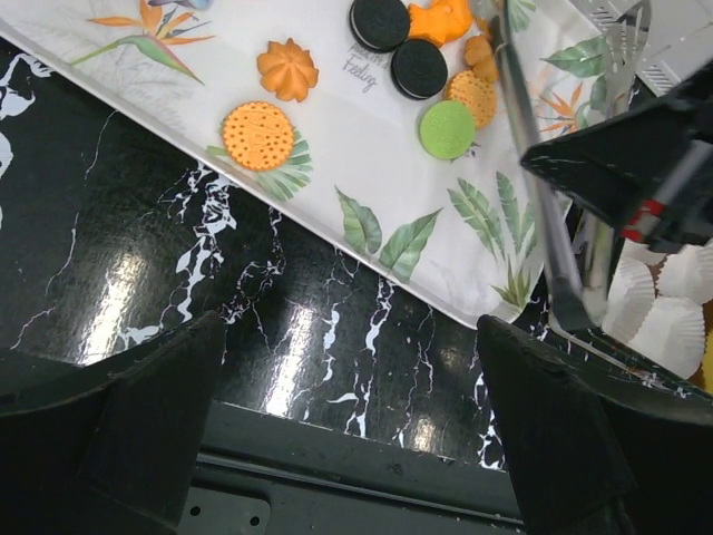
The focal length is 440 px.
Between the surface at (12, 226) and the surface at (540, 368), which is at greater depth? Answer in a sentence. The surface at (12, 226) lies farther out.
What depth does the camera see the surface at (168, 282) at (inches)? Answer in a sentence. The surface at (168, 282) sits about 11.3 inches away.
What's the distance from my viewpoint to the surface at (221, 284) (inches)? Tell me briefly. 11.7 inches from the camera.
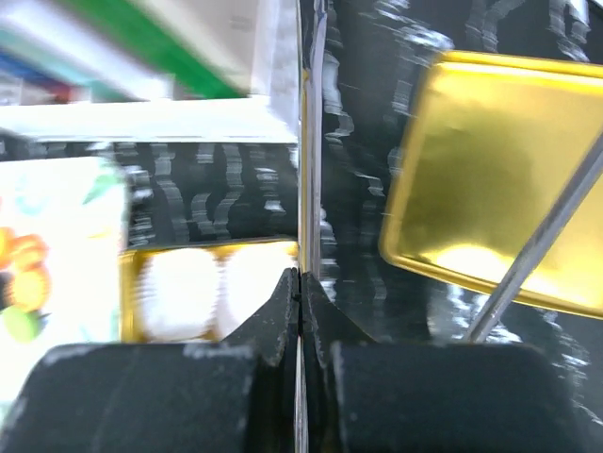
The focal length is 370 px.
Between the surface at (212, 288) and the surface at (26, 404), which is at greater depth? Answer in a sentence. The surface at (212, 288) lies farther out.
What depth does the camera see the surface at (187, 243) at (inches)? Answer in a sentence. The surface at (187, 243) sits about 14.3 inches away.
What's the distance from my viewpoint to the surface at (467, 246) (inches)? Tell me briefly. 11.4 inches from the camera.
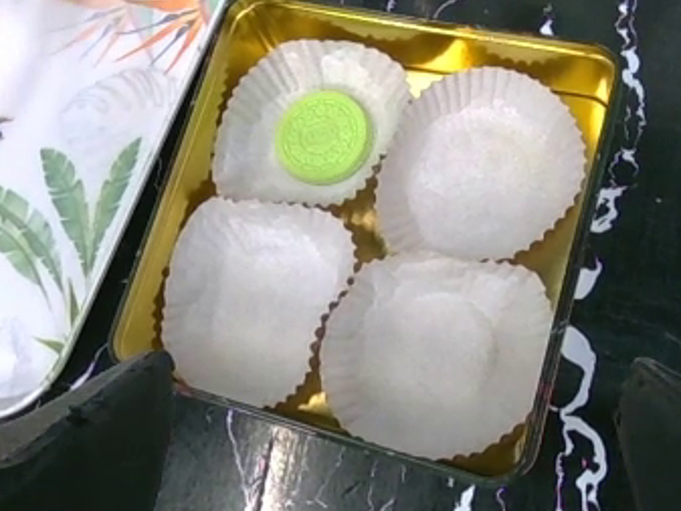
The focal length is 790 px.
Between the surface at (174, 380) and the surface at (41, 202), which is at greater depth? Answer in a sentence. The surface at (41, 202) lies farther out.
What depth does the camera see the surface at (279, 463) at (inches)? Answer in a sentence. The surface at (279, 463) sits about 13.5 inches away.
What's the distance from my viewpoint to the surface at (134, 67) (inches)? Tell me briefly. 16.2 inches from the camera.
